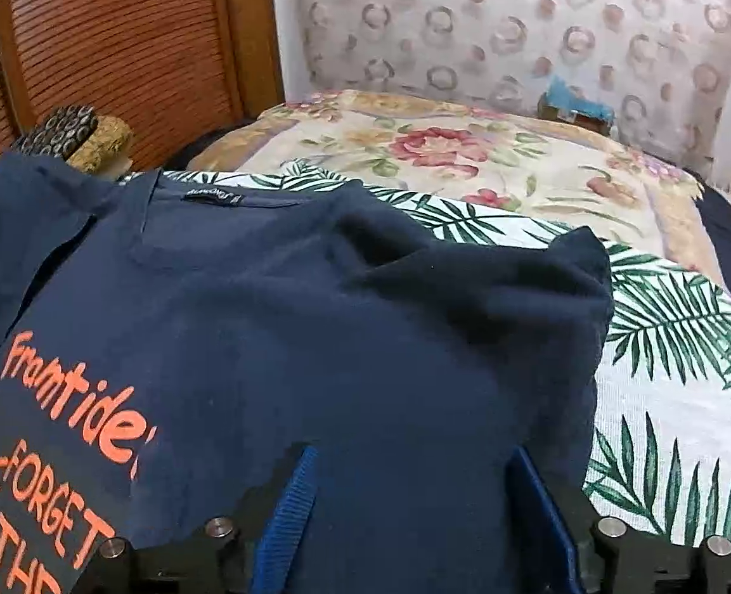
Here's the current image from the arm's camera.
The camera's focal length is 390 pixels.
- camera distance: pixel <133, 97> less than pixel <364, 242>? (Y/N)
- N
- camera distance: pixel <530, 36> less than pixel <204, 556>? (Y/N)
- N
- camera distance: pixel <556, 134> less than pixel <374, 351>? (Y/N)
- N
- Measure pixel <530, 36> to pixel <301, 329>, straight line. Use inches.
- I'd say 73.9 inches.
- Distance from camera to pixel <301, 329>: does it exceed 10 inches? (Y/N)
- N
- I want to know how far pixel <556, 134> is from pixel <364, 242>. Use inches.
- Somewhere around 44.0 inches.
